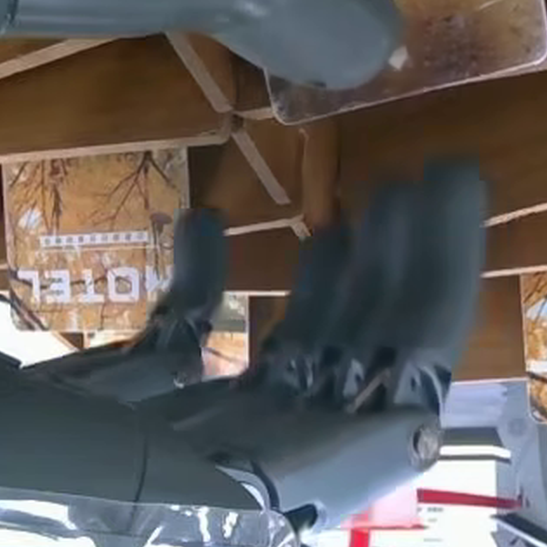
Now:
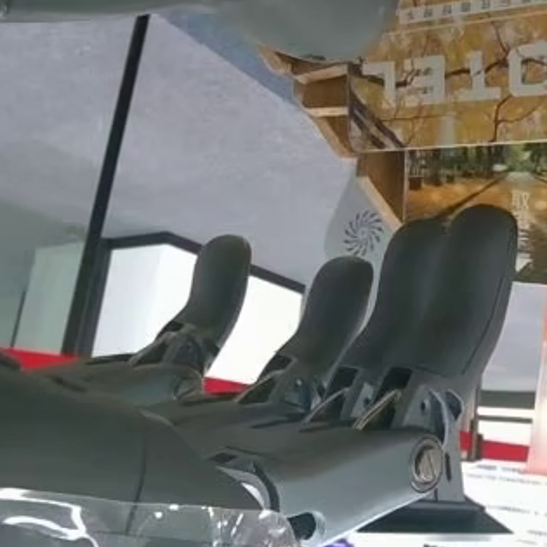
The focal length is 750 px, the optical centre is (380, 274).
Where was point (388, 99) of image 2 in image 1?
[24, 304]
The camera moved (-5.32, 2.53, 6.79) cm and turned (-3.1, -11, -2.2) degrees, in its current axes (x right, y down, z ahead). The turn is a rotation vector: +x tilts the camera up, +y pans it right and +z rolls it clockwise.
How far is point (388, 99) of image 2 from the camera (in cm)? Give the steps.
Same point in image 1: (24, 304)
Lens distortion: small
Corrected for the turn = (24, 304) rotated by (3.1, 11, 2.2) degrees = (188, 253)
Shift in x = 188 - 388 = -200 px
Pixels from centre = 188 - 380 = -192 px
Depth = (focal length × move right - pixels from centre × move ahead) / shift = (750 × (-5.32) - (-192) × 6.79) / (-200) = (-3990 - (-1303.68)) / (-200) = -2686.32 / (-200) = 13.4 cm
